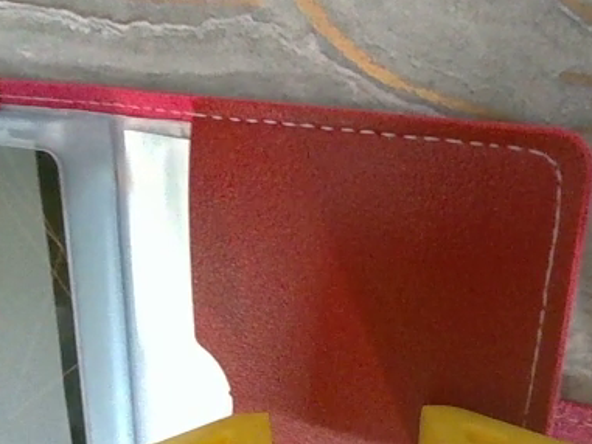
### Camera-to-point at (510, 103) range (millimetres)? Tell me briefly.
The depth of the point at (510, 103) is 81 millimeters.

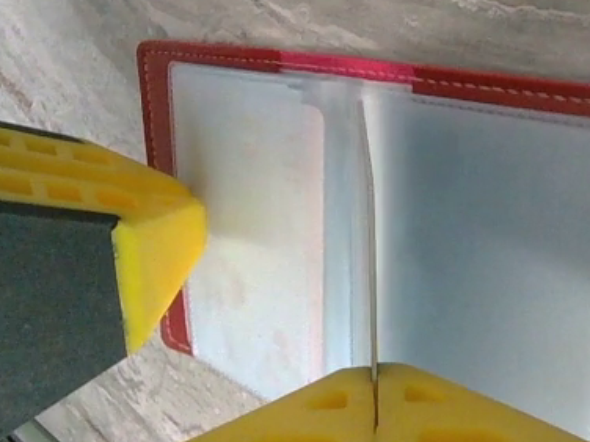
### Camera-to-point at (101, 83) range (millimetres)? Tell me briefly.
The depth of the point at (101, 83) is 224 millimeters.

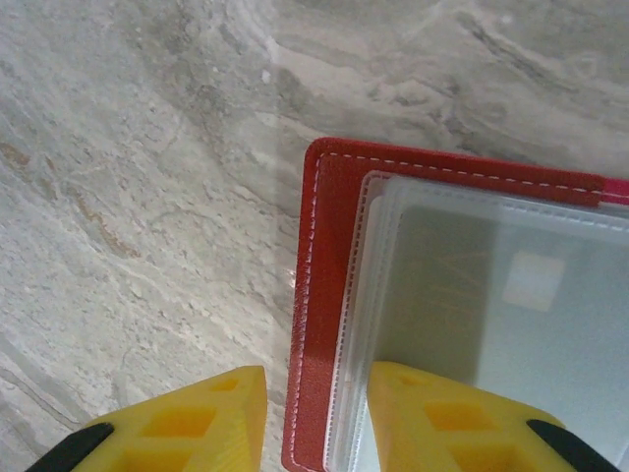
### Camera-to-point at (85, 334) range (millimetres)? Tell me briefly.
The depth of the point at (85, 334) is 151 millimeters.

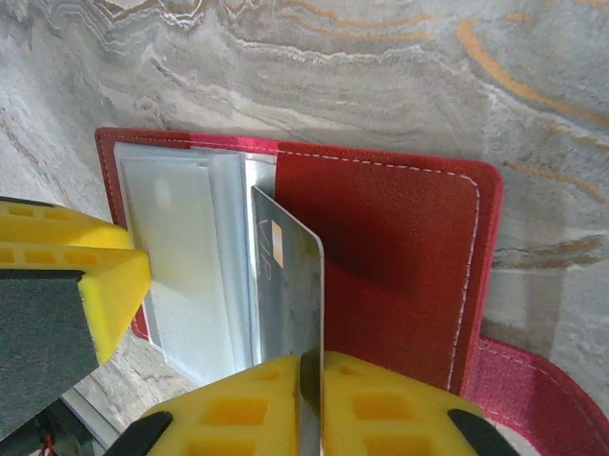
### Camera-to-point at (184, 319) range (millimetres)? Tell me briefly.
The depth of the point at (184, 319) is 148 millimeters.

